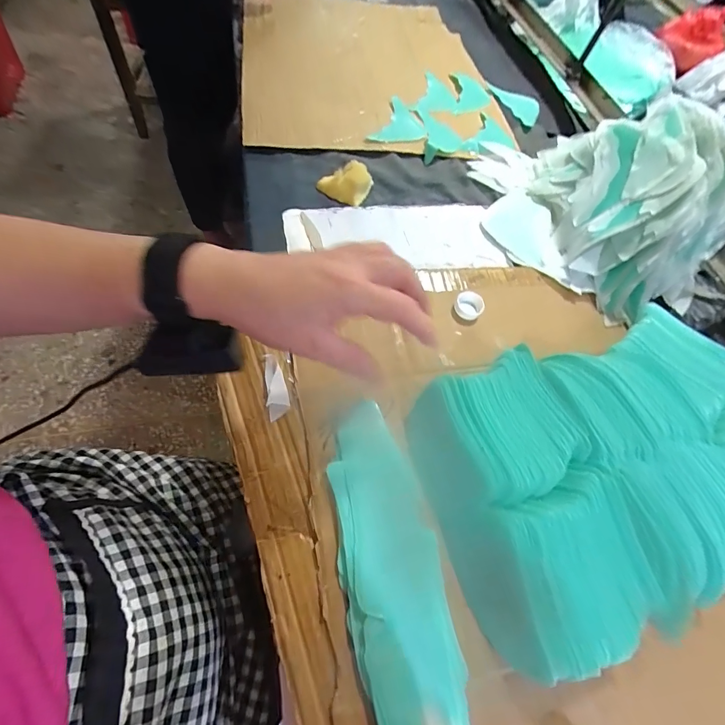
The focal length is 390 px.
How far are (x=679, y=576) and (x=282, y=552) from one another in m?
0.317

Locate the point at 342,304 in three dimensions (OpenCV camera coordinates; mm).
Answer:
(-14, -38, 256)

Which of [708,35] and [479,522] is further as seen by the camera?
[708,35]

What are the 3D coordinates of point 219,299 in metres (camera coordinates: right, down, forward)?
(-0.092, -0.040, 0.248)

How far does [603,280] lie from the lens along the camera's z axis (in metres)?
0.480

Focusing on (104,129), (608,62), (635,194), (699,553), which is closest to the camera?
(699,553)

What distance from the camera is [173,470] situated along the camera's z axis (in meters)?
0.431

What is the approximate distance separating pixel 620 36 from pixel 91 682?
118.0cm

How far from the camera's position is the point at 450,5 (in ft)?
2.785

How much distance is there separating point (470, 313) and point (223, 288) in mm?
294

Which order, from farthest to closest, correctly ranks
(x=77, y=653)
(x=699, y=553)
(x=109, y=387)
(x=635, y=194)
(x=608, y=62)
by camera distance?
(x=109, y=387)
(x=608, y=62)
(x=635, y=194)
(x=699, y=553)
(x=77, y=653)

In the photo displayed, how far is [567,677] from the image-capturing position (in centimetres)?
26.9

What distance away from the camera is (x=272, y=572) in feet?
1.037

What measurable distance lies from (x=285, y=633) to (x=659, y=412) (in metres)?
0.380

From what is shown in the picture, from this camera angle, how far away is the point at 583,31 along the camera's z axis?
0.711 m

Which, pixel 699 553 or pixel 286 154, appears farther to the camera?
pixel 286 154

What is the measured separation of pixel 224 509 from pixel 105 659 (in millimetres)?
176

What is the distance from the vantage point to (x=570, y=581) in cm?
29.5

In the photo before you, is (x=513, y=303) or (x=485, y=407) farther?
(x=513, y=303)

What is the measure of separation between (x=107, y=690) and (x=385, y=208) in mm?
555

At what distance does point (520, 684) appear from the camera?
288 mm

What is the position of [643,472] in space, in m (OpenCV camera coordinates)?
(0.242, 0.095, 0.333)

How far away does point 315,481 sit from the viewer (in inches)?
13.67
